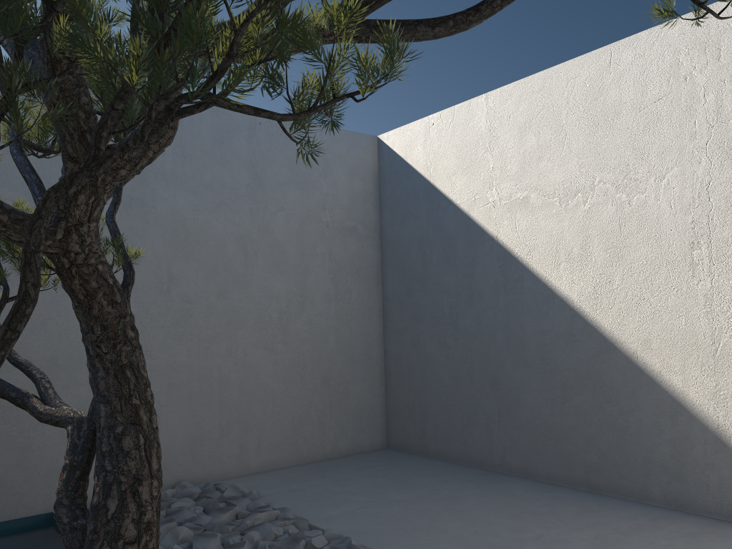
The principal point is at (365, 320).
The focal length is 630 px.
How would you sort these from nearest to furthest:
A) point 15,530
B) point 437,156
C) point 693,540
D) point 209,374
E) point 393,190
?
1. point 693,540
2. point 15,530
3. point 209,374
4. point 437,156
5. point 393,190

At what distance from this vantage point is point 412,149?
5236 millimetres

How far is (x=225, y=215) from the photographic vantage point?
15.3 ft

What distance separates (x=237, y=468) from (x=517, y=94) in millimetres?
3351

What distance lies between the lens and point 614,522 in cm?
339

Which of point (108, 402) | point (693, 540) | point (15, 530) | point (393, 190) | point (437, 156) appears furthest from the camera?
point (393, 190)

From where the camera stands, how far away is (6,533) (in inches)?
145

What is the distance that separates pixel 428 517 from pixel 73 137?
2.93 metres

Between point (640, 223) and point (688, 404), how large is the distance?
1071 mm

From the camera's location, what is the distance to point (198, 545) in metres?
3.14

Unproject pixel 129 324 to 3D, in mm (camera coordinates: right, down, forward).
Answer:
(-526, 10, 1408)

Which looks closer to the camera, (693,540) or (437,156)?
(693,540)

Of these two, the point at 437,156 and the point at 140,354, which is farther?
the point at 437,156

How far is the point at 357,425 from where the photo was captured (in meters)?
5.39

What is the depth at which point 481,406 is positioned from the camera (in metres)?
4.70

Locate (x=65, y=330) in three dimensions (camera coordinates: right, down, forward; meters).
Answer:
(-1.90, 0.06, 3.99)

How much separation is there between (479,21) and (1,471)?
12.7 feet

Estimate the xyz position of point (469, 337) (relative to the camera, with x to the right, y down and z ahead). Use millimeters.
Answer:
(781, 132, 4783)

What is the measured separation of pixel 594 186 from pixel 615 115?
1.40ft

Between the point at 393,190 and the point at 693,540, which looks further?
the point at 393,190

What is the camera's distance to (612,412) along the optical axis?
3873 mm

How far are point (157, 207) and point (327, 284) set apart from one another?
1495mm

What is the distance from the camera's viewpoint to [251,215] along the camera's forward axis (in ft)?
15.8
